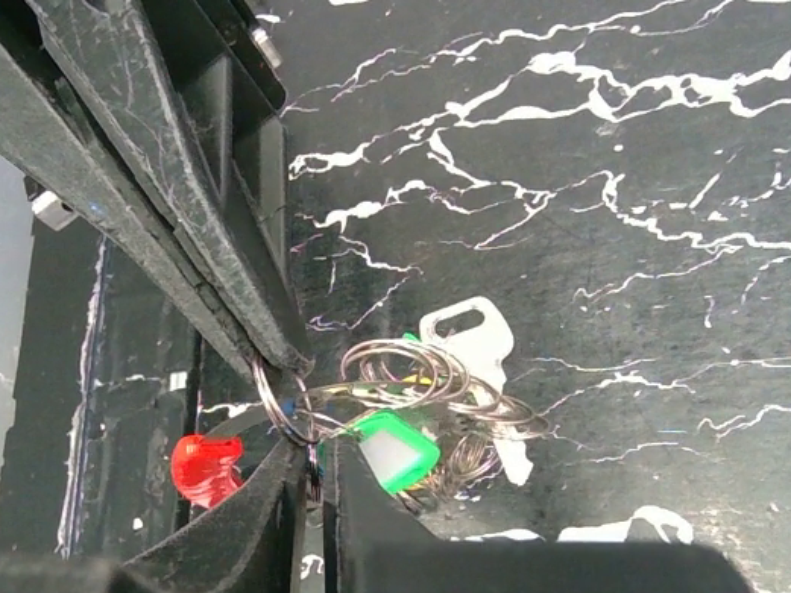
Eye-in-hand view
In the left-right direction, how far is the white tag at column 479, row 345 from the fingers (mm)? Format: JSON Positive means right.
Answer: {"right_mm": 66}
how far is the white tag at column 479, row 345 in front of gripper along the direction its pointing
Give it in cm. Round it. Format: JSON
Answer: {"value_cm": 11}
